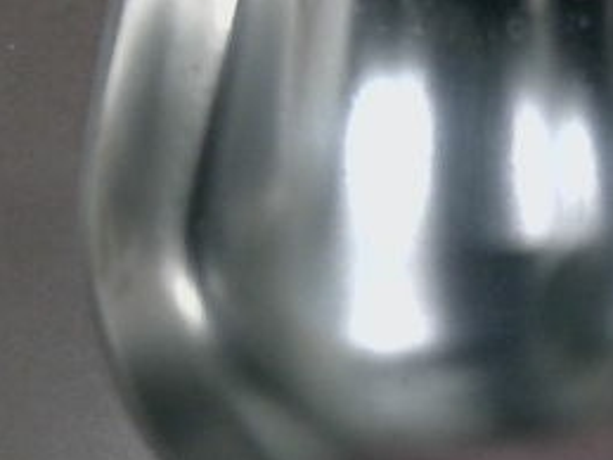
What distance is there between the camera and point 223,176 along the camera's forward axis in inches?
4.03

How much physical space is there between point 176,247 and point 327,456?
25 mm

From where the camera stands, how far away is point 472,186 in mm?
95

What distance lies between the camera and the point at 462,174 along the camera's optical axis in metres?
0.095

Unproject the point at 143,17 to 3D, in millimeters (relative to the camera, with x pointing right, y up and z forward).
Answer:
(-16, 20, 111)

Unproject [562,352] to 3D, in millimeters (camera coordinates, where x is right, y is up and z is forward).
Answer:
(23, -11, 96)

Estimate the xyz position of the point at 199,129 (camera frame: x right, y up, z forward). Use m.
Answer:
(-0.010, 0.009, 0.104)

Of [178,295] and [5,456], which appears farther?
[5,456]

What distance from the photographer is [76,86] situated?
0.299 meters

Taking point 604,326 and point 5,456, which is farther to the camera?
point 5,456

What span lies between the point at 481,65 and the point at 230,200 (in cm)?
2.6

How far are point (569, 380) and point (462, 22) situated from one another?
0.108 feet

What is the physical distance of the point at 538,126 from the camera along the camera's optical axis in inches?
3.73

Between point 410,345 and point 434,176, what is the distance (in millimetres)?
15

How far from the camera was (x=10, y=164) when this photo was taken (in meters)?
0.315

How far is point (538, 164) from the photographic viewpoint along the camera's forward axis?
95mm

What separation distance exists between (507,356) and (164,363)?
3.4cm

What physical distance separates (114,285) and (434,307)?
36 mm

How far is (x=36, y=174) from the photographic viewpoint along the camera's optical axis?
12.52 inches

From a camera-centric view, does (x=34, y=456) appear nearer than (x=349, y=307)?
No

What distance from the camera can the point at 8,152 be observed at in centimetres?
31.2
